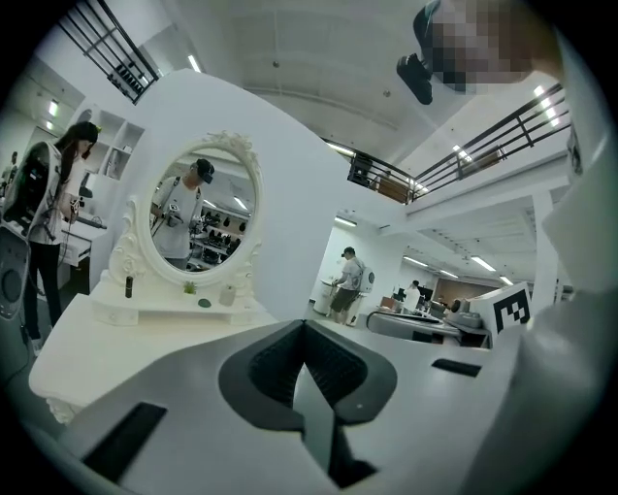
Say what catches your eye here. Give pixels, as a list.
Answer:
- mirror (202,218)

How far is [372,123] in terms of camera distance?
3589mm

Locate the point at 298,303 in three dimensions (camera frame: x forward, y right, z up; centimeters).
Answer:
(103.7, -7.8, -41.2)

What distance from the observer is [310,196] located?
1.07 m

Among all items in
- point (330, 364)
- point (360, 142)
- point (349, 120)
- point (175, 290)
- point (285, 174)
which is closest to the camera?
point (330, 364)

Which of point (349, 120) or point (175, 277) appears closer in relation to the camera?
point (175, 277)

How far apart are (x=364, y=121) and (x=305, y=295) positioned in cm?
534.1

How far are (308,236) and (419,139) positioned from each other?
4441mm

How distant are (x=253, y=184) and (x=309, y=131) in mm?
911

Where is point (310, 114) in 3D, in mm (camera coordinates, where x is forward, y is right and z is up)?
(3882, 87, 4461)

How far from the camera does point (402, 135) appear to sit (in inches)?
133.48

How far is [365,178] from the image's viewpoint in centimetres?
291.7

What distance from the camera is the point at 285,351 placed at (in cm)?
7.9

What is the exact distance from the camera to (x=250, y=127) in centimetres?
100.4

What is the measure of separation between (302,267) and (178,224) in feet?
2.60

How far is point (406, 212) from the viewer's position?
2741 millimetres

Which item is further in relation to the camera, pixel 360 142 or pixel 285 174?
pixel 360 142

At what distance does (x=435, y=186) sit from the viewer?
2503 millimetres
